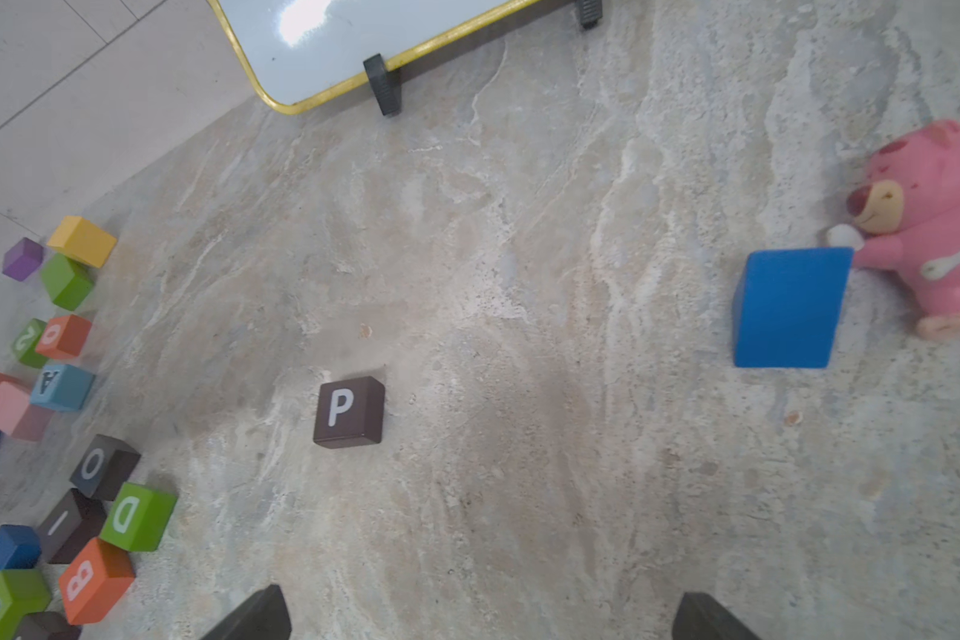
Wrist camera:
Which direction, right or left, must x grow across the image so that the long pink block at pixel (22,420) gets a smaller x than the pink bear? Return JSON.
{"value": "right"}
Counting everything to the gripper's right as seen by the camera, is the pink bear one of the things counted? Return JSON.
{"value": "yes"}
Would packing the long pink block at pixel (22,420) away shrink the tally of items right of the gripper in the camera's view? Return JSON.
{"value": "no"}
If a depth map placed the long pink block at pixel (22,420) at the distance where the pink bear really is, would the mapped distance for the long pink block at pixel (22,420) be too low or too high? Return JSON.
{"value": "too low"}
